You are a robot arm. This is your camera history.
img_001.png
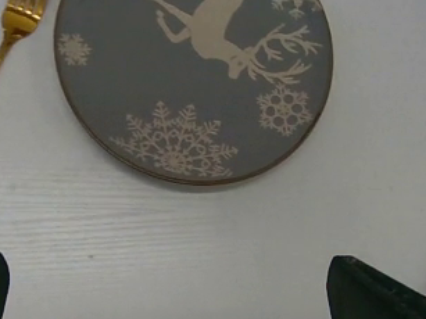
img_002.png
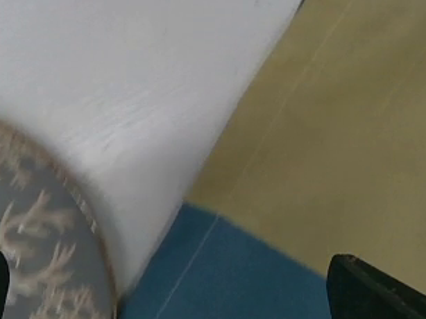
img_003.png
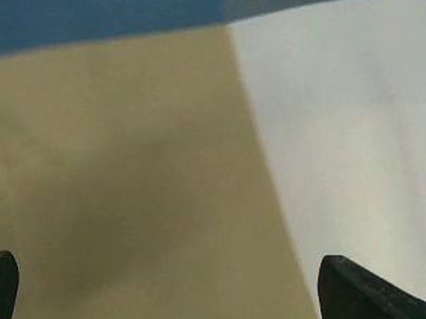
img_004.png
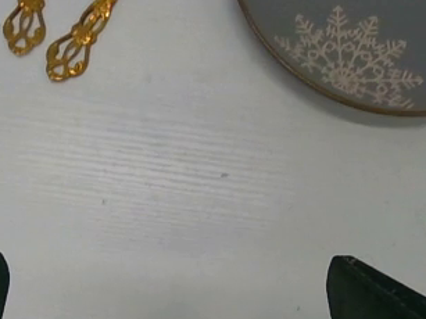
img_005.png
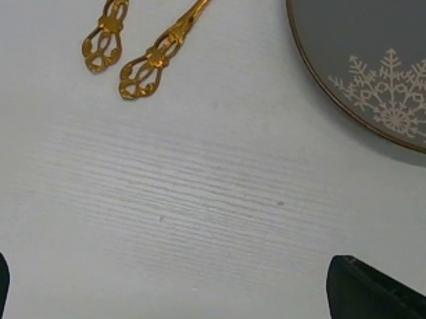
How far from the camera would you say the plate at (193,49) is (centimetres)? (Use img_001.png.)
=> 43 centimeters
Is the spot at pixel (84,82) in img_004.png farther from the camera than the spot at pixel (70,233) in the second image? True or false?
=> true
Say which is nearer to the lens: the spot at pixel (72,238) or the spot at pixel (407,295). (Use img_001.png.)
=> the spot at pixel (407,295)
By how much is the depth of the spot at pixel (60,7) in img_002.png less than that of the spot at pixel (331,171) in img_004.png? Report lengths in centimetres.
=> 5 centimeters
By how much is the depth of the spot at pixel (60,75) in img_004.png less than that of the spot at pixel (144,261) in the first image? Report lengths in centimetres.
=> 6 centimeters
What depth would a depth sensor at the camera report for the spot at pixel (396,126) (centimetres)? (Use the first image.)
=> 45 centimeters
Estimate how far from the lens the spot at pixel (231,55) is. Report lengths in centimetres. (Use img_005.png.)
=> 36 centimeters
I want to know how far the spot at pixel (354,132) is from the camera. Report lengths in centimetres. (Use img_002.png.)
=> 30 centimeters
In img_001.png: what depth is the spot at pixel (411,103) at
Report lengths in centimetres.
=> 46 centimeters
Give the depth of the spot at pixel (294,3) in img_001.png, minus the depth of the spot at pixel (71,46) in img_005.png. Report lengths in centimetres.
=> 9 centimeters
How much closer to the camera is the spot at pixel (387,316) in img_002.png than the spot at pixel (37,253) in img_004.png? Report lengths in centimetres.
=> 21 centimeters
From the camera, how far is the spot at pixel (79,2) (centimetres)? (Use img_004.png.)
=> 34 centimeters
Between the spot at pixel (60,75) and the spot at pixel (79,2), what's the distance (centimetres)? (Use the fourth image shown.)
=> 5 centimeters
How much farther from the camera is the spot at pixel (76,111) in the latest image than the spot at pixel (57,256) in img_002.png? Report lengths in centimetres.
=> 6 centimeters
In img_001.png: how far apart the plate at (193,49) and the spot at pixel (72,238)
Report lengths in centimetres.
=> 17 centimeters
